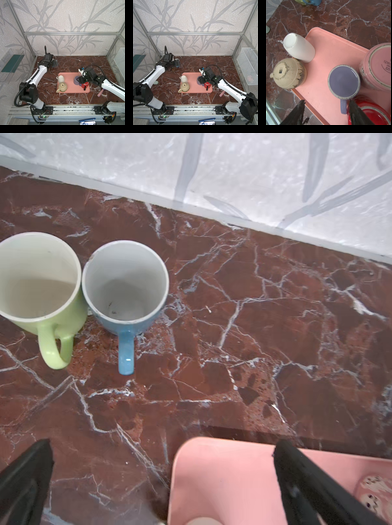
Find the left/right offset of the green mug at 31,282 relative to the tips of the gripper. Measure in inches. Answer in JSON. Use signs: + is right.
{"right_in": -5.9}

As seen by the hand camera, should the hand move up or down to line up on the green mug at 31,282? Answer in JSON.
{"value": "up"}

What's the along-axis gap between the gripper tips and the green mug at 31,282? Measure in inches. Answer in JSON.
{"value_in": 7.1}

